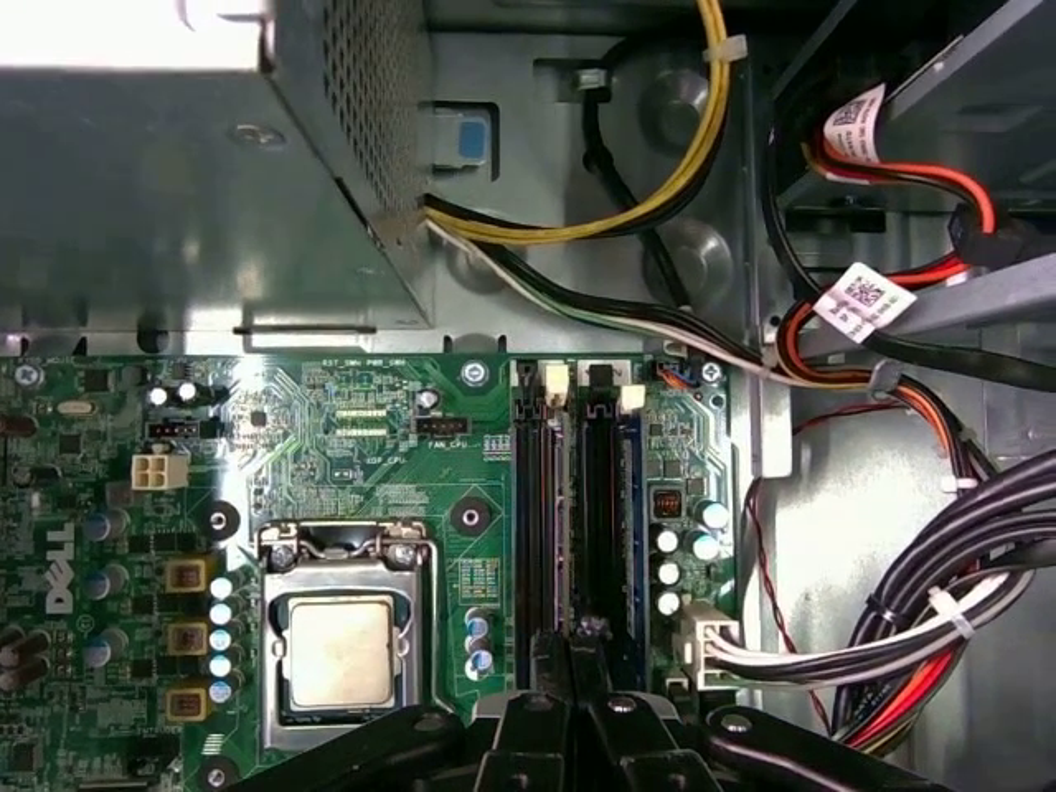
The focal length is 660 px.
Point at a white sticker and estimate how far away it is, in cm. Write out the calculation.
Position in the image: (852, 124)
Edges: (829, 119), (875, 123)
Apparent size = sqrt((875 - 829)**2 + (123 - 119)**2) = 46 px
Actual size ~ 1.1 cm
Depth = focal length * actual size / apparent size = 660 * 1.1 / 46 = 15.8 cm
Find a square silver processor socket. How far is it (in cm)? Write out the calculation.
Position in the image: (339, 636)
Edges: (338, 596), (340, 708)
Apparent size = sqrt((340 - 338)**2 + (708 - 596)**2) = 112 px
Actual size ~ 3.3 cm
Depth = focal length * actual size / apparent size = 660 * 3.3 / 112 = 19.4 cm
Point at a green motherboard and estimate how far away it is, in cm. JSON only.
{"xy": [149, 469], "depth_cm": 18.6}
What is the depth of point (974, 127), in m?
0.154
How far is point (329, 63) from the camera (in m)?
0.080
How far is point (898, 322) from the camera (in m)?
0.136
